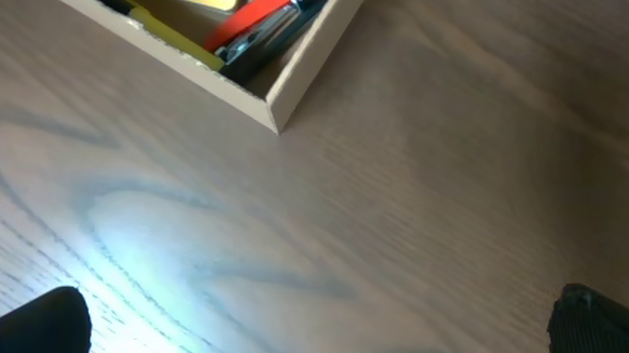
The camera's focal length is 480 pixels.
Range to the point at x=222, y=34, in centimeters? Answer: 32.2
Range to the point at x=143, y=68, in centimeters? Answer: 33.9
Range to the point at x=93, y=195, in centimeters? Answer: 33.3
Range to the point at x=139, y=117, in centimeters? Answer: 33.7
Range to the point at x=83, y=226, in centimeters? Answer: 33.1
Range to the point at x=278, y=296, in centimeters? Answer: 33.2
